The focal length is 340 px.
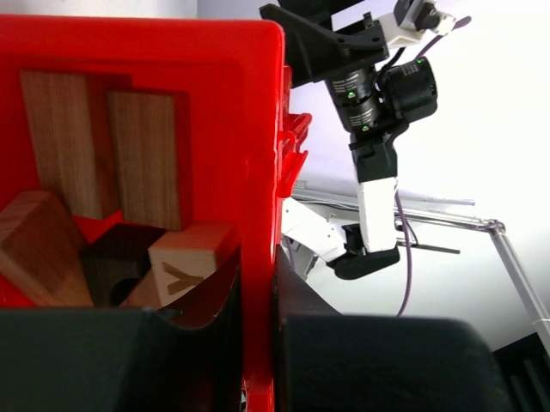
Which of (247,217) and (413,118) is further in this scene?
(413,118)

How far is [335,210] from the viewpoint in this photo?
0.91 m

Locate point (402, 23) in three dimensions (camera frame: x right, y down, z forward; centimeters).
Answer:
(13.7, -19.7, 35.4)

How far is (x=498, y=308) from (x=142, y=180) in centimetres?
173.9

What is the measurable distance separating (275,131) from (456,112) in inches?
33.70

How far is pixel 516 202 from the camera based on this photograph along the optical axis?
3.306ft

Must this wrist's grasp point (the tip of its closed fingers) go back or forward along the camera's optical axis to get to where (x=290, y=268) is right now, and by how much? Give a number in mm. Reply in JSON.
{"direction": "back", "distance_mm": 39}

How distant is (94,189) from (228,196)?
0.199ft

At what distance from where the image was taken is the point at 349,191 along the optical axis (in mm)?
927

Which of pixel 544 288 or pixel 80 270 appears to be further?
pixel 544 288

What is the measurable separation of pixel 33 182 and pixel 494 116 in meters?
0.94

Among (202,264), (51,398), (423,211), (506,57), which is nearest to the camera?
(51,398)

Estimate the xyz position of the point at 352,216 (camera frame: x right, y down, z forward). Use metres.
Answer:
(0.216, 0.023, 0.919)

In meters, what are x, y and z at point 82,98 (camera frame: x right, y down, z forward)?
(-0.072, -0.041, 0.125)

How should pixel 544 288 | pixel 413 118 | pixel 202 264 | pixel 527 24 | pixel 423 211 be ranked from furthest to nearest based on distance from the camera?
pixel 544 288
pixel 423 211
pixel 527 24
pixel 413 118
pixel 202 264

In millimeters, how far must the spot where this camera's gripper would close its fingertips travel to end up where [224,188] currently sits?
39

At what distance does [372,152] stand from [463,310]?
4.390 ft

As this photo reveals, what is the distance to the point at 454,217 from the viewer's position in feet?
3.39

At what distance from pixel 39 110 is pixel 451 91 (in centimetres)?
83.0

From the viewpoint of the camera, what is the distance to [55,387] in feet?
0.10

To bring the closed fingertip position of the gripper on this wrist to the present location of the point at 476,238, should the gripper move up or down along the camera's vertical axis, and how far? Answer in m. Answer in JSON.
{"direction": "down", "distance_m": 0.084}

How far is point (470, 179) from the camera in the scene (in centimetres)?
95.0

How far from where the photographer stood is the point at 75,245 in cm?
15.0

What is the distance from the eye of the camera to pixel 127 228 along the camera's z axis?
0.17 m

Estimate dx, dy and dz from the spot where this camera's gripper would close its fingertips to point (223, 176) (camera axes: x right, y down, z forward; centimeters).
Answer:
(-1.9, -3.3, 1.8)

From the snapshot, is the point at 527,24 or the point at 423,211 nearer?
the point at 527,24

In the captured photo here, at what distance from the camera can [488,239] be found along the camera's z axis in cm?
114.3
